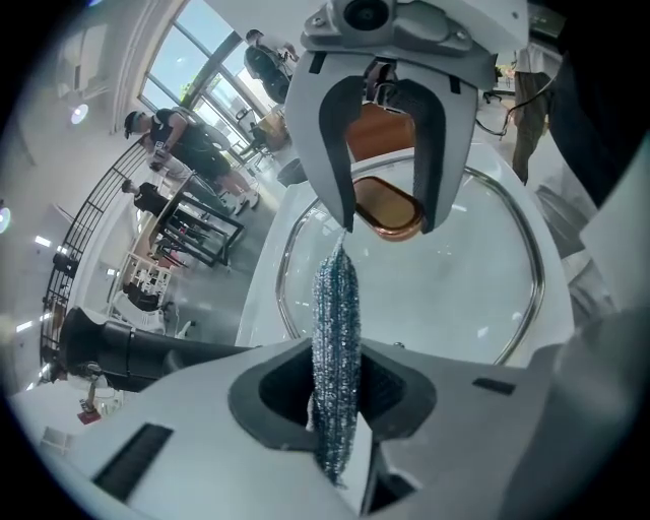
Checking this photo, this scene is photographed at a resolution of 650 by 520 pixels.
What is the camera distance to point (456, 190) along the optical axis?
0.236 feet

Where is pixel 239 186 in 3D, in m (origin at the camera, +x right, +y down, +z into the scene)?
(-1.329, -1.108, 1.979)

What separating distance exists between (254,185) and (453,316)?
2.850 metres

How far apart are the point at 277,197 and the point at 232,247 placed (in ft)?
2.612

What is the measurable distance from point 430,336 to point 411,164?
26.2cm

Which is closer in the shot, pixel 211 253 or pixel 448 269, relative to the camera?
pixel 448 269

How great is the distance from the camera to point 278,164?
2240 mm

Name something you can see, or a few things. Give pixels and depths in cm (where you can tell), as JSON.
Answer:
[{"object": "silvery scrubbing cloth", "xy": [336, 336]}, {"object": "glass", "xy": [456, 295]}, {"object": "handle", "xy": [387, 208], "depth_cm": 9.8}]

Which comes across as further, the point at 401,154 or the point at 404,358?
the point at 401,154

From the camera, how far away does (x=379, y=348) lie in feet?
0.267

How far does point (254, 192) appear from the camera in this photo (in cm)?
201.3

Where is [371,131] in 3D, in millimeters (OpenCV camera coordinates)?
(258, -753, 717)

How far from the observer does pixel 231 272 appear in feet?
4.527

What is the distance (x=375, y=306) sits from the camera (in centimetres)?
14.5

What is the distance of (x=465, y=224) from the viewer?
132 mm

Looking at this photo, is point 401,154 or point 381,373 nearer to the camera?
point 381,373

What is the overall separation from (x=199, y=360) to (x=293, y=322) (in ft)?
0.354

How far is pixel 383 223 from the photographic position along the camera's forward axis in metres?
0.095
